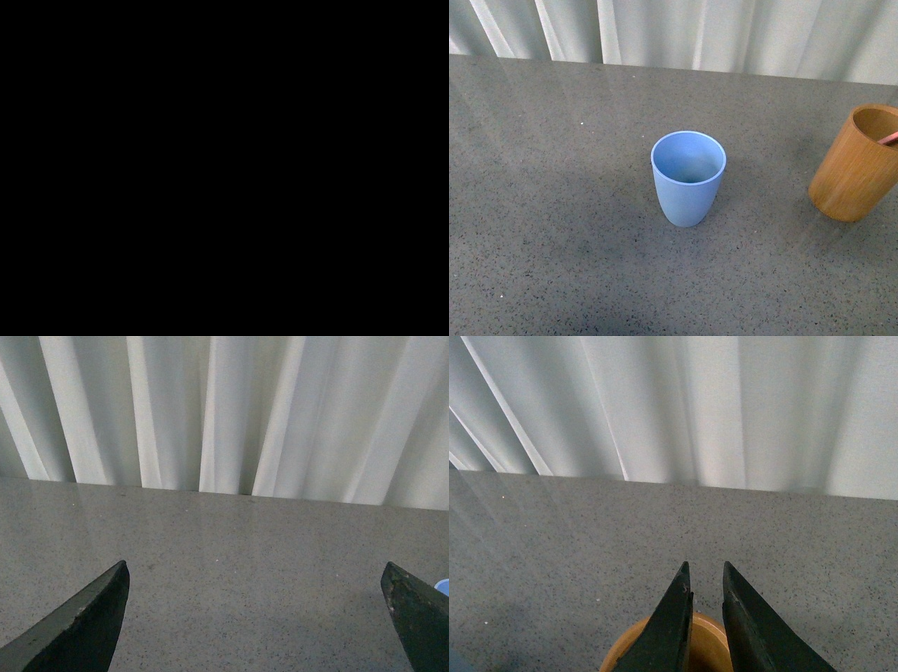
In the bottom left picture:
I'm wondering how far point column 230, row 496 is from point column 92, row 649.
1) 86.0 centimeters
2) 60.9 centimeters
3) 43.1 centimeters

2

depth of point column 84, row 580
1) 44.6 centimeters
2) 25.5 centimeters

1

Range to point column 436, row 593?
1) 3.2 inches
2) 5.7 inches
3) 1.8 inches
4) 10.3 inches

1

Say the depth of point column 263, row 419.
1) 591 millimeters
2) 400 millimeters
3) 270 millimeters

1

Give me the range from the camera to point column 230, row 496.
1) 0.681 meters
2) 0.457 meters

1

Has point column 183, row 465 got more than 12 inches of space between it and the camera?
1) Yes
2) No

1

